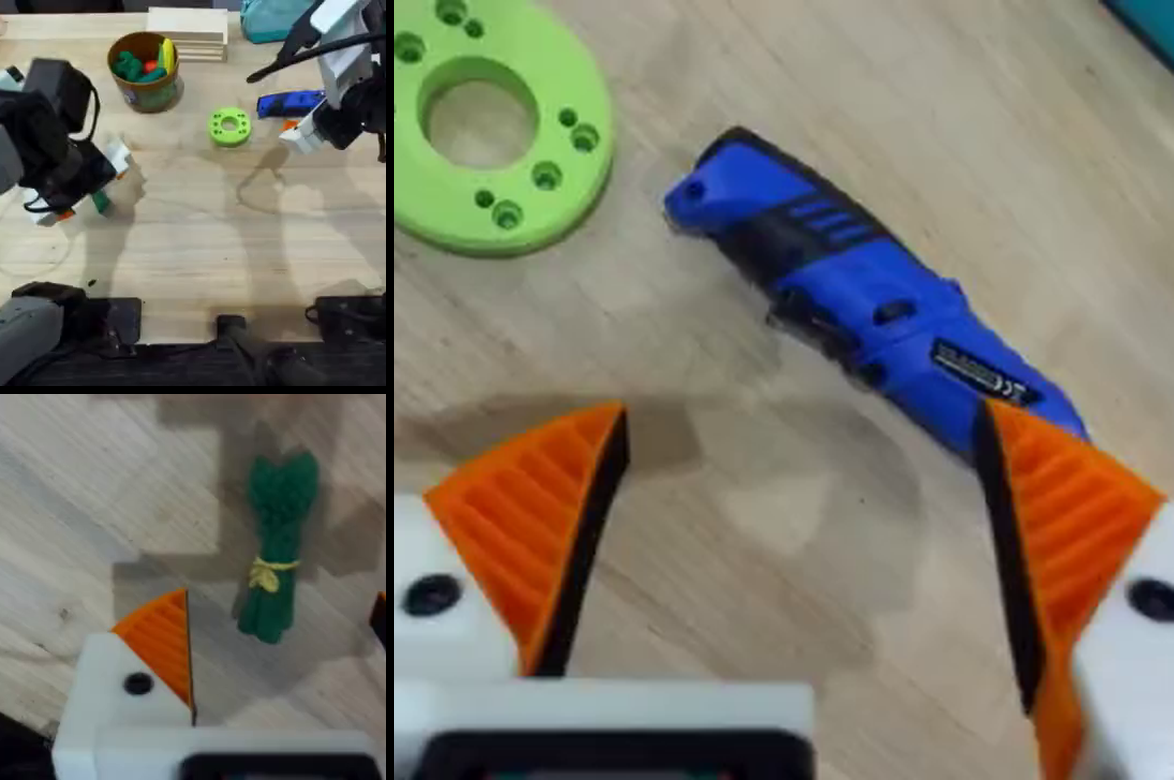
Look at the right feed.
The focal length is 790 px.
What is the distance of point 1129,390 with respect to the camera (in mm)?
376

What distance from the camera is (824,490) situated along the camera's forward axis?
32.2 cm

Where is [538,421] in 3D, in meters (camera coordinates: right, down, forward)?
(-0.088, 0.011, 0.284)

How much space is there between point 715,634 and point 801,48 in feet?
0.775

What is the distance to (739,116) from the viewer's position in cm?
31.2

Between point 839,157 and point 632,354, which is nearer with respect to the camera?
point 632,354

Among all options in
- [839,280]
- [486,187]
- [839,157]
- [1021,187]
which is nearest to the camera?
[486,187]

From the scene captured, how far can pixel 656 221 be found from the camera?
30.0 centimetres

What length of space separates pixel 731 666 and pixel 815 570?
49 millimetres

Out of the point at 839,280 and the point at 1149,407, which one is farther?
the point at 1149,407

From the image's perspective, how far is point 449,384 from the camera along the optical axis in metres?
0.274

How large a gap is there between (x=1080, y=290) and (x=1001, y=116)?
8.8cm

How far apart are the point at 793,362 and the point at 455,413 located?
0.127 metres

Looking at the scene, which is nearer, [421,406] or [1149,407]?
[421,406]

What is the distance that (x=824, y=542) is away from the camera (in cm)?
32.2

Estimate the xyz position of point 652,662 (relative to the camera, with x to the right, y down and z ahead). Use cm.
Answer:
(-4.9, 10.2, 29.8)

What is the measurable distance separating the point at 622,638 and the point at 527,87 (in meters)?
0.198

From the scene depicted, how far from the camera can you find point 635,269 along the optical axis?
0.975ft

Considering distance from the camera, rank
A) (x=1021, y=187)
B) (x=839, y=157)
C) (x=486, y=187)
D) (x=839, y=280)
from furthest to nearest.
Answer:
1. (x=1021, y=187)
2. (x=839, y=157)
3. (x=839, y=280)
4. (x=486, y=187)

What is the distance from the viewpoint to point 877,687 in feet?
1.079

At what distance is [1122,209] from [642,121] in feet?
0.751

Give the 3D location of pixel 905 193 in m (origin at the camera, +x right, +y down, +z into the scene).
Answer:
(0.052, -0.084, 0.337)

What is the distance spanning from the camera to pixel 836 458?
12.76 inches
